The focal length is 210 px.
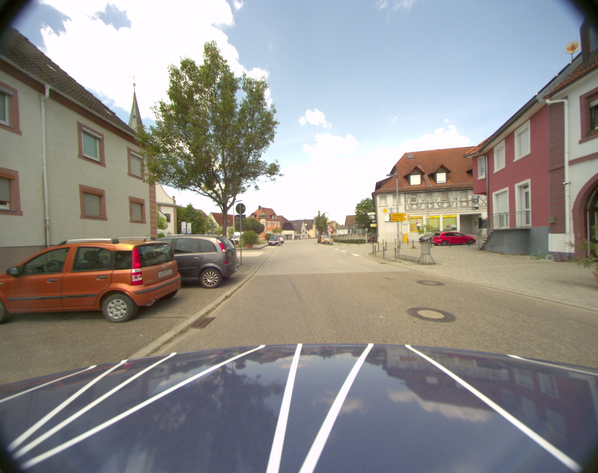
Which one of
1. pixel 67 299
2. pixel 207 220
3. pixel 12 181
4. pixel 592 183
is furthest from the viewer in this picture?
pixel 207 220

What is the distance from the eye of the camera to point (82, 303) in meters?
3.72

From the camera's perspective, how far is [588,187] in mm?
8652

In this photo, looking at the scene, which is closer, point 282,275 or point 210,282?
point 210,282

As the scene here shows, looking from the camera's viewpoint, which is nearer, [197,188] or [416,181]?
[197,188]

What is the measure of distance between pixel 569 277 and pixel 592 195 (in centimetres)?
513

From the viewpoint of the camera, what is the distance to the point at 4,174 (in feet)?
21.6

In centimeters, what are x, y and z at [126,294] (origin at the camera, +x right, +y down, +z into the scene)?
(-315, 101, 380)

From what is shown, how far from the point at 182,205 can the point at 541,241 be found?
81255 mm

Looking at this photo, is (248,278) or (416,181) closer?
(248,278)

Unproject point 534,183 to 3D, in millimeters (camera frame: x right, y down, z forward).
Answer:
(12402, -2932, 11112)

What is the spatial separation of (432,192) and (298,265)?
26.3m

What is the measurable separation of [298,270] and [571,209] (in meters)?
12.4

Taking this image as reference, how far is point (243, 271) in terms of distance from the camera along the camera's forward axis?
9962 mm

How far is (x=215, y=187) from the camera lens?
9.64 metres

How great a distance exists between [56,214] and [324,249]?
746 inches

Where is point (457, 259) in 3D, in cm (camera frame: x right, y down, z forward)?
(883, 113, 1181)

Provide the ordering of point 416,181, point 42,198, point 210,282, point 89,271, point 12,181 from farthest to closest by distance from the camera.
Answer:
1. point 416,181
2. point 42,198
3. point 12,181
4. point 210,282
5. point 89,271

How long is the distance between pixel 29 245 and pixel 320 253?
51.4ft

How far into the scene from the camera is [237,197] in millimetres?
10702

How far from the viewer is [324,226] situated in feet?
143

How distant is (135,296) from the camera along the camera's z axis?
3.87 m

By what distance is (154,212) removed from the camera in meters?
13.5
